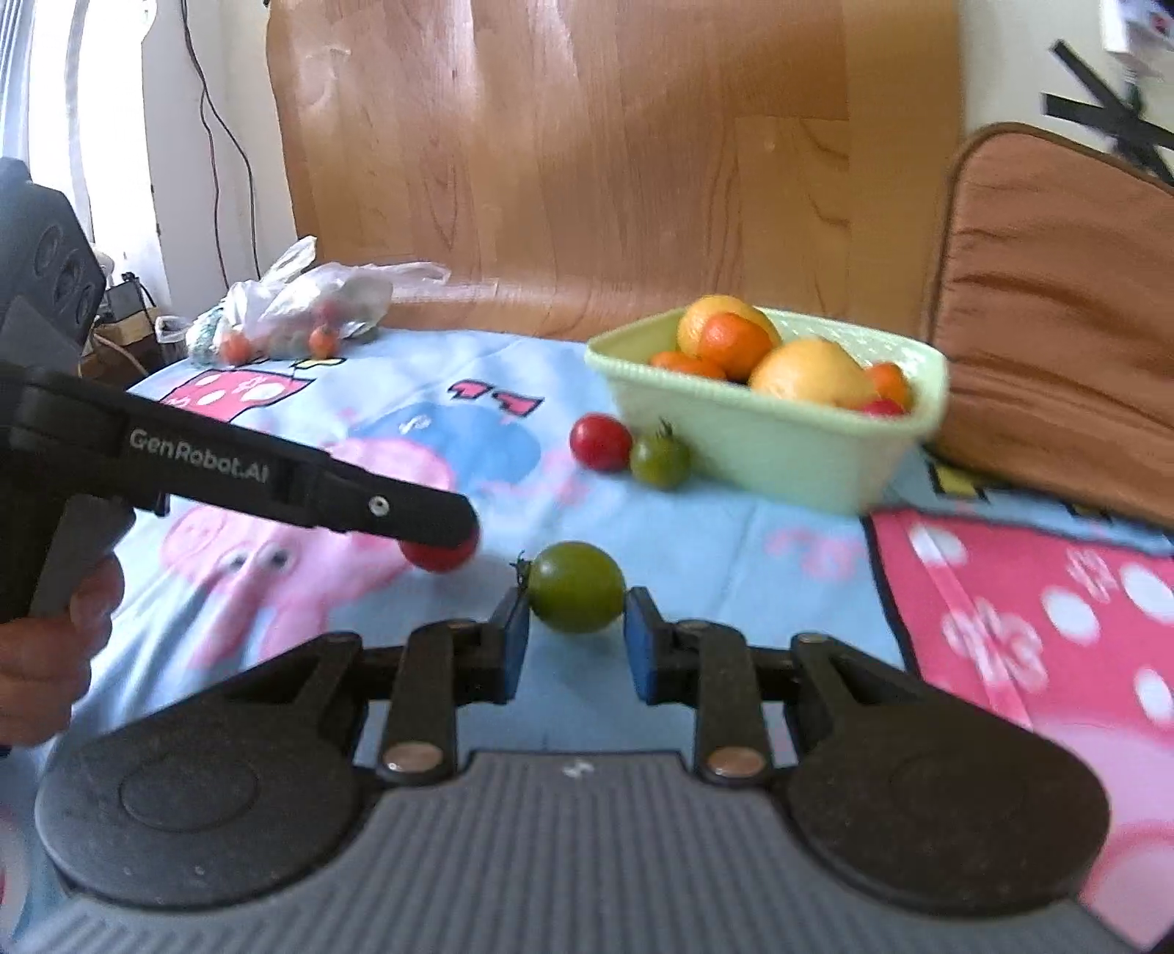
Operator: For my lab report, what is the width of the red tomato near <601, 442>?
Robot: 2.9 centimeters
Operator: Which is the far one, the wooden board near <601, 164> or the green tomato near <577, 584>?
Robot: The wooden board
